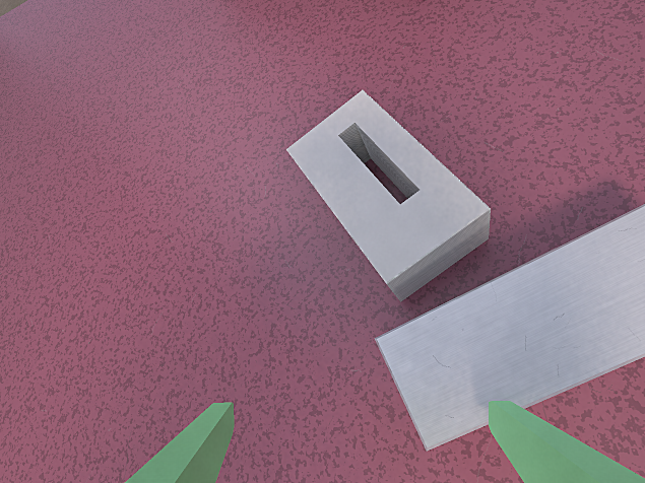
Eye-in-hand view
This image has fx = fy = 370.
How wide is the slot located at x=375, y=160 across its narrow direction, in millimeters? 10
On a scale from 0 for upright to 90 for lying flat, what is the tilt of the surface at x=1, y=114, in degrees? 90
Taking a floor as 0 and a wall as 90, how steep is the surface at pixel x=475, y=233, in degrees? 90
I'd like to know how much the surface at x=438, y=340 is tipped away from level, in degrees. 0
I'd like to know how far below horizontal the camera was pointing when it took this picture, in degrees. 59
